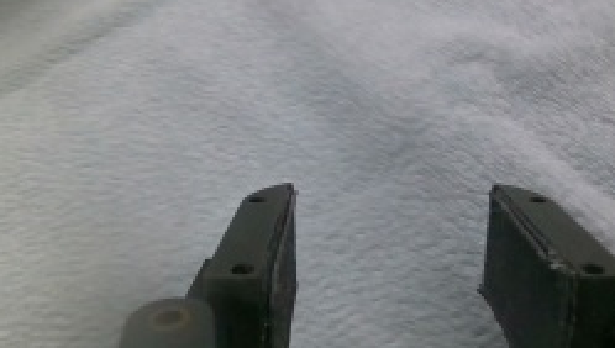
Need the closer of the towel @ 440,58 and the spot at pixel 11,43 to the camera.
the towel @ 440,58
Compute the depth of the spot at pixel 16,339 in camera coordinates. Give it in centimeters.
around 16.9 centimeters
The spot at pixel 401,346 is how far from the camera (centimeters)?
around 13.7 centimeters
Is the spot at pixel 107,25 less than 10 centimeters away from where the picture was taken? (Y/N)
N
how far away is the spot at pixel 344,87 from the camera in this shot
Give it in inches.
around 7.6 inches
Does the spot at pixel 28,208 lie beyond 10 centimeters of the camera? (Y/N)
Y
